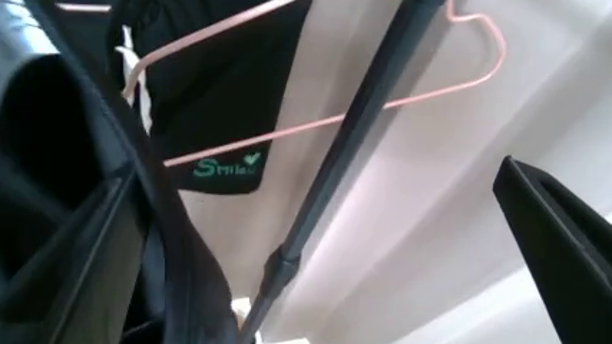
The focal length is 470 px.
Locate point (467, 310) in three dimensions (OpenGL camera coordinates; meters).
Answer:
(0.248, -0.213, -0.709)

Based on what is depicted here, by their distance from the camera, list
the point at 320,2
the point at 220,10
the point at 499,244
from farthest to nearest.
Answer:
1. the point at 499,244
2. the point at 320,2
3. the point at 220,10

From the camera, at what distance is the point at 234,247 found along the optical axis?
38.42 inches

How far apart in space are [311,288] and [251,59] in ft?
1.845

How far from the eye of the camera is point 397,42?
0.260 meters

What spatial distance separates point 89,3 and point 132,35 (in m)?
0.039

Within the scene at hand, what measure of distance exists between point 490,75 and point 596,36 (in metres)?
0.096

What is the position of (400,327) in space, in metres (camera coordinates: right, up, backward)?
(0.169, -0.280, -0.827)

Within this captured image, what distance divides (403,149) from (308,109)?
0.472 feet

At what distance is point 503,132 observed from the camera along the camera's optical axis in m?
0.560

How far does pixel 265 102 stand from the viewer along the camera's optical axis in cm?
55.3

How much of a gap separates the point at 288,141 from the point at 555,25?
0.374 m

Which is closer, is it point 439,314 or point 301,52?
point 301,52

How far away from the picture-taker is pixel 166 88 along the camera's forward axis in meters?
0.437

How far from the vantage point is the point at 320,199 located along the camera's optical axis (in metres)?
0.375

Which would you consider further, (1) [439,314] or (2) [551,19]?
(1) [439,314]

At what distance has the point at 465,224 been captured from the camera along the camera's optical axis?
2.106 ft

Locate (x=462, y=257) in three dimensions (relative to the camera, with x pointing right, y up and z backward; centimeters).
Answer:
(22.1, -12.2, -66.0)

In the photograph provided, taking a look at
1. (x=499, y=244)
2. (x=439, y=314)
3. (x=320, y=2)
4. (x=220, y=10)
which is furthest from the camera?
(x=439, y=314)

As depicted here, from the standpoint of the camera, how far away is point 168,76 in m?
0.425

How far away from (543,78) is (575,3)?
0.092 m

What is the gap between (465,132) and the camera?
0.566m

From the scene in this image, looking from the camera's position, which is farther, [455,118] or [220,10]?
[455,118]
